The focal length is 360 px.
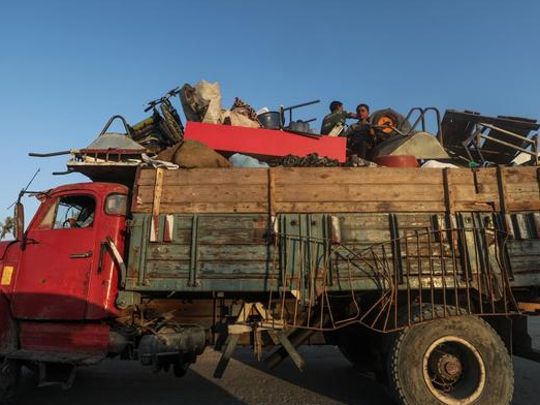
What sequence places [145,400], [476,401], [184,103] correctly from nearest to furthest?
[476,401] → [145,400] → [184,103]

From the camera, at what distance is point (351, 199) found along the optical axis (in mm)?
4205

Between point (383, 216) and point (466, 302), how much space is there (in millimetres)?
1382

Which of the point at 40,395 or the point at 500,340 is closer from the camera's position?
the point at 500,340

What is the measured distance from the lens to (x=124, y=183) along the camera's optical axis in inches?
205

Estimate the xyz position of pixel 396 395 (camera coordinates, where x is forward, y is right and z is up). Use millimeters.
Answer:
(3697, 1279, -1943)

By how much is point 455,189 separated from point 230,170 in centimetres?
262

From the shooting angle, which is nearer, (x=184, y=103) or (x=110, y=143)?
(x=110, y=143)

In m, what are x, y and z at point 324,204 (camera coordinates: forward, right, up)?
(4.20, 0.63, -0.02)

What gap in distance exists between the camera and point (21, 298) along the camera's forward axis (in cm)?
408

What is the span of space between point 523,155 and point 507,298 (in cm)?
465

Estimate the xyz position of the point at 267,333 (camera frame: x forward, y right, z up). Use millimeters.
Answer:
(4326, -28, -1554)

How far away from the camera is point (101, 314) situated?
4.01 metres

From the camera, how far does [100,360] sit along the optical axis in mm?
3890

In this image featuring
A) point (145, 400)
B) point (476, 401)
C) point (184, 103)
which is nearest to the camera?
point (476, 401)

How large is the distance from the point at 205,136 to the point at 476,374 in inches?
174

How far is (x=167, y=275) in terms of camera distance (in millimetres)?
4072

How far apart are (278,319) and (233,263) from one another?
86cm

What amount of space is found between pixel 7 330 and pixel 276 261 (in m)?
3.09

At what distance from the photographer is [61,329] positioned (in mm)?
4024

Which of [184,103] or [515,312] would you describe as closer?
[515,312]

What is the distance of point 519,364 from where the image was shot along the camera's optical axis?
20.2ft

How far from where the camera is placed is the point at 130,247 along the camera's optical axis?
163 inches
